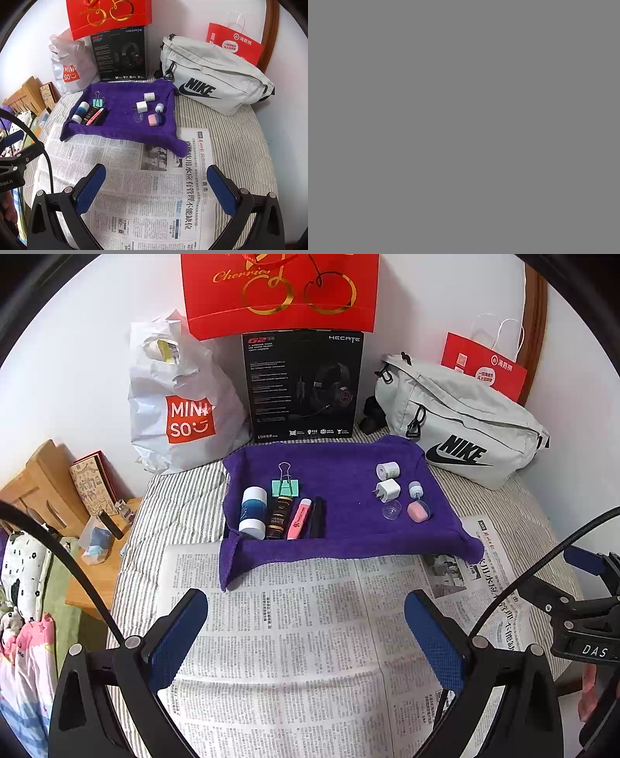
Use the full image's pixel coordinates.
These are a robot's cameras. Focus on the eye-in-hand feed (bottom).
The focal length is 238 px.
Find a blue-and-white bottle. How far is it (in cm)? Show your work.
Pixel: (253, 512)
Edges: (241, 510), (266, 514)
Span in pixels = sqrt((266 - 241)**2 + (514 - 510)**2) = 25 px
Physical span ~ 3.4 cm
Distance = focal length * physical span / span in pixels = 238 * 3.4 / 25 = 32.4 cm
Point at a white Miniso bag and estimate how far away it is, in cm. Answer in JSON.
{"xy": [174, 402], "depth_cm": 30.7}
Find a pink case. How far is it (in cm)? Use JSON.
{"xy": [418, 510], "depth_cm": 33.1}
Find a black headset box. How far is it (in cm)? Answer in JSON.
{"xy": [302, 385], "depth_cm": 38.2}
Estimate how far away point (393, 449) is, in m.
0.409
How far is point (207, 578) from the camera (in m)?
0.289
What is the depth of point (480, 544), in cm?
28.6
